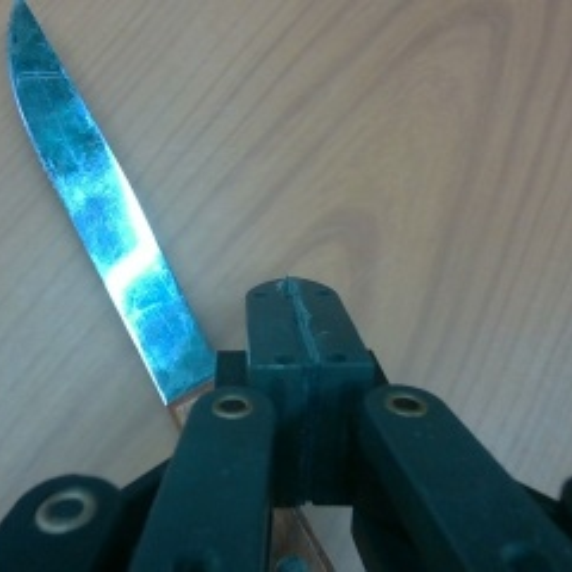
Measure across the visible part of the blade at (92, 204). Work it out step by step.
Actual size ≈ 1.6 cm
Edge pixels: (70, 216), (129, 186)
Apparent size = sqrt((129 - 70)^2 + (216 - 186)^2) = 66 px
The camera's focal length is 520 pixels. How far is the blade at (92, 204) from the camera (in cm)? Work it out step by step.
Depth = focal length * actual size / apparent size = 520 * 1.6 / 66 = 12.6 cm
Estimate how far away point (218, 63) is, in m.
0.146
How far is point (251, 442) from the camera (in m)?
0.062
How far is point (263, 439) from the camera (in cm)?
6.2
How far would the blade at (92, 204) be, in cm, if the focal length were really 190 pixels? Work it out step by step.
Depth = focal length * actual size / apparent size = 190 * 1.6 / 66 = 4.6 cm
